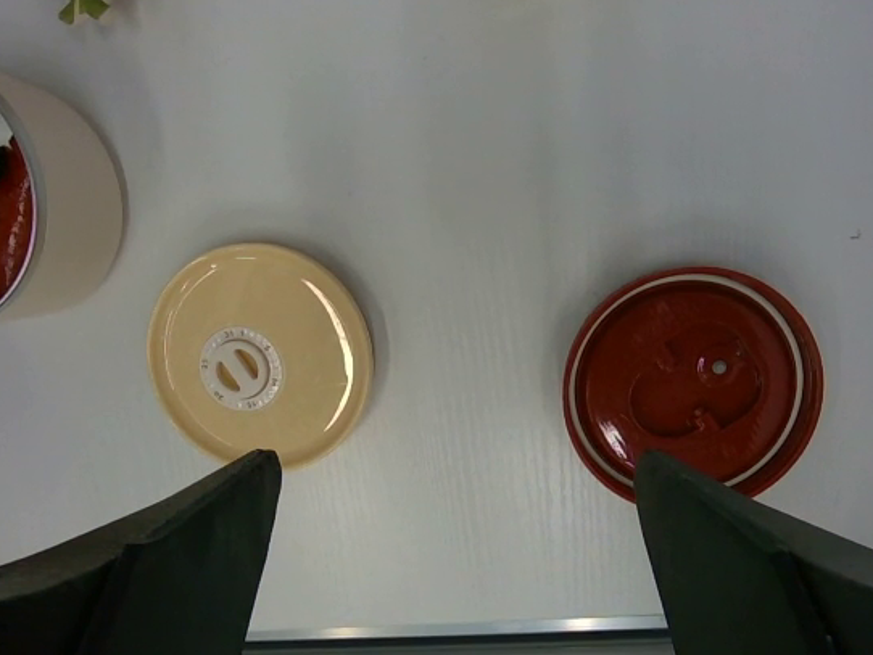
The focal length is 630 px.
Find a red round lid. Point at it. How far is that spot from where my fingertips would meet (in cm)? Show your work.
Where the fingertips would meet: at (454, 467), depth: about 14.9 cm
Red round lid: at (693, 366), depth: about 29.5 cm
Forward = object depth - fingertip depth = 29.5 - 14.9 = 14.6 cm
Right of the fingertips: about 11.0 cm
Down from the fingertips: about -2.8 cm
Straight-line distance = sqrt(forward^2 + right^2 + down^2) = sqrt(14.6^2 + 11.0^2 + (-2.8)^2) = 18.5 cm
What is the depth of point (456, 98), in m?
0.286
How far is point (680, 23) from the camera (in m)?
0.271
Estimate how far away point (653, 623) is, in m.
0.333
